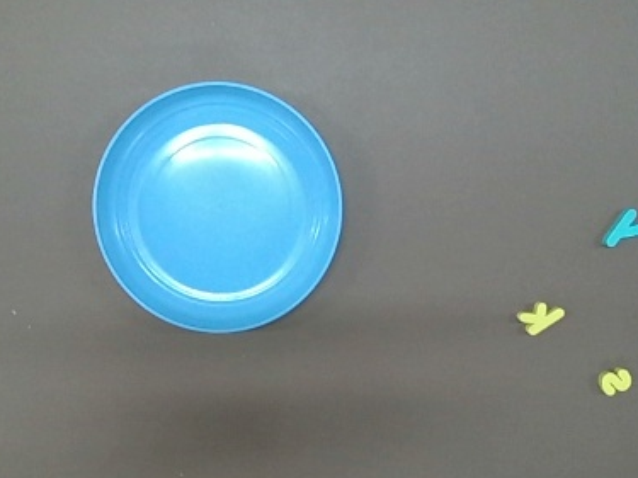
Q1. How far does the camera sit from pixel <96, 109>? (in inches) Use a full sentence.
A1. Along the camera's viewing axis, pixel <96, 109> is 20.8 inches out.

Q2. Please tell me the depth of pixel <533, 242> as seen from the camera. (in inches) Use a full sentence.
A2. Seen from the camera, pixel <533, 242> lies at a depth of 22.1 inches.

Q3. Between pixel <159, 393> and pixel <596, 102>, how far is it? (in inches) Use a full sentence.
A3. The distance of pixel <596, 102> from pixel <159, 393> is about 17.0 inches.

